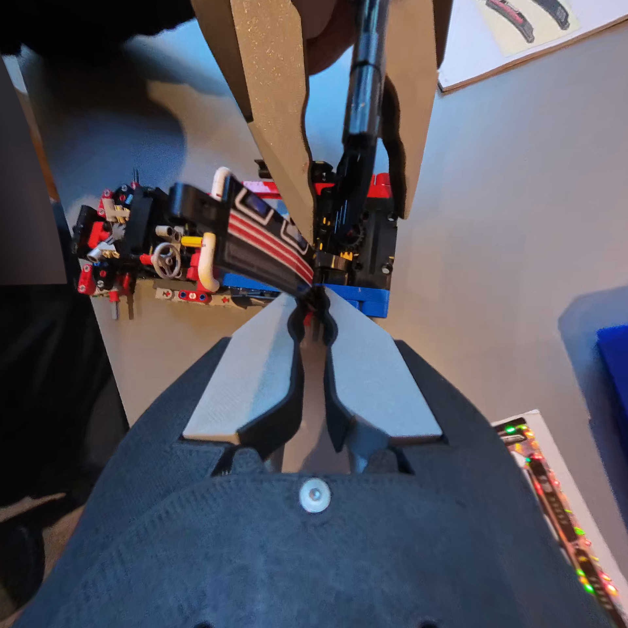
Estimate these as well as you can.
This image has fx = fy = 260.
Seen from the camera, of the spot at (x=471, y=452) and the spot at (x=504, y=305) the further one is the spot at (x=504, y=305).
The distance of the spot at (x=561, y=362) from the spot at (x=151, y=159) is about 14.5 in.
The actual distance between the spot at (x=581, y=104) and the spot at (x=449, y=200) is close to 4.6 in.
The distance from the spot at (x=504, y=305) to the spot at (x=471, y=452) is 6.3 in.
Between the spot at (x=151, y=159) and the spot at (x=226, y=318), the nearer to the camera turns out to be the spot at (x=226, y=318).
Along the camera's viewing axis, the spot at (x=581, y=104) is 7.6 in out.
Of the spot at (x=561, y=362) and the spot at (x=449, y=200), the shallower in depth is the spot at (x=561, y=362).
